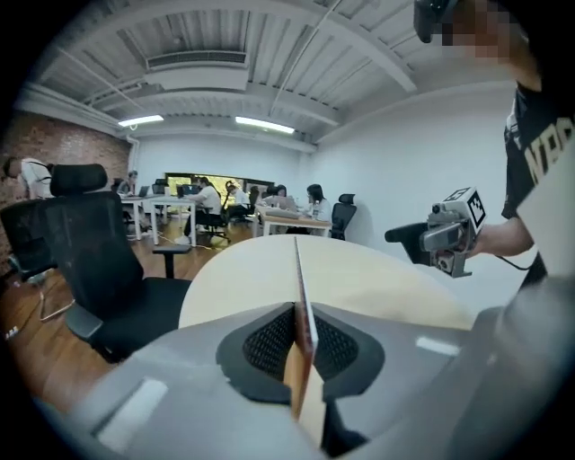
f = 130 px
Q: Determine whether the surface at (326, 282) is positioned farther from the camera than the surface at (276, 206).
A: no
Q: How far from the camera would you say the surface at (208, 136) is (m)? Leave out the unit.
A: 2.92
Q: whether the surface at (409, 181) is farther from the viewer than the surface at (242, 139)
A: no
Q: farther from camera: the surface at (191, 241) or the surface at (216, 311)?
A: surface at (191, 241)
Q: Let me check the distance from the surface at (216, 311) to the surface at (276, 206). Answer in m. Leave out the unit.
A: 1.77
Q: In the actual world, the surface at (326, 282) is how far from the surface at (242, 139) (m)? Leave out the unit.
A: 4.29
